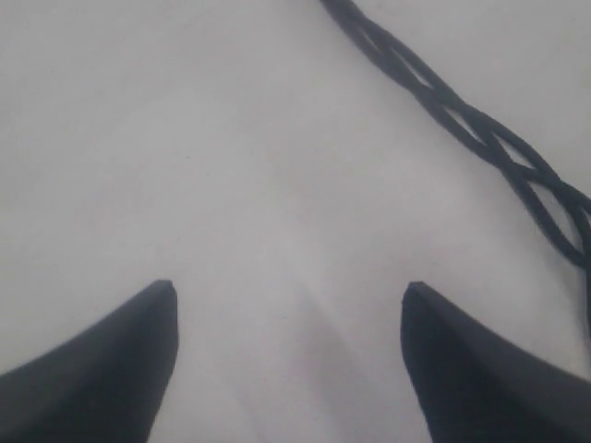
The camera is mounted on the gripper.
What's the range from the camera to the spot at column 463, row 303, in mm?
259 millimeters
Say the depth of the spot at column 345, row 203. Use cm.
28.3 centimeters
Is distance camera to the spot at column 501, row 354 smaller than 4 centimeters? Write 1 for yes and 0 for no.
0
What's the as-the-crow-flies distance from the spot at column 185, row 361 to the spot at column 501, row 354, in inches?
9.1 inches
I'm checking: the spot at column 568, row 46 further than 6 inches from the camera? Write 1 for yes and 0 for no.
1
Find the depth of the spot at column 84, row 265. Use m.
0.302 meters
